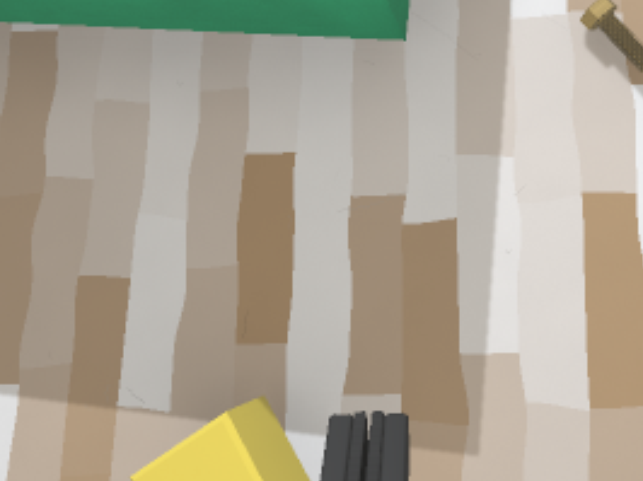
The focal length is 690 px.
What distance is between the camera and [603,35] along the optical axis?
183 millimetres

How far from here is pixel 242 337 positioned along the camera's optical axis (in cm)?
20.8

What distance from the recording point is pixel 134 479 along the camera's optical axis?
0.183 m

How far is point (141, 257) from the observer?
21.8cm

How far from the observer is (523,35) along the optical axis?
0.190 m

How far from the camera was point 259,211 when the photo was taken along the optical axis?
209 millimetres

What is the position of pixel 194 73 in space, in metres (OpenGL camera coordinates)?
(-0.039, 0.052, -0.218)

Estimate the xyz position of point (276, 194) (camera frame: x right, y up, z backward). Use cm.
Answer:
(-1.2, 1.4, -20.8)

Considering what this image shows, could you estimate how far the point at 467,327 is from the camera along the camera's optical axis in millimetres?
190

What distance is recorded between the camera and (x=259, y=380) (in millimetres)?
205

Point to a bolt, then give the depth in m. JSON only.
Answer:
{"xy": [617, 32], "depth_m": 0.176}
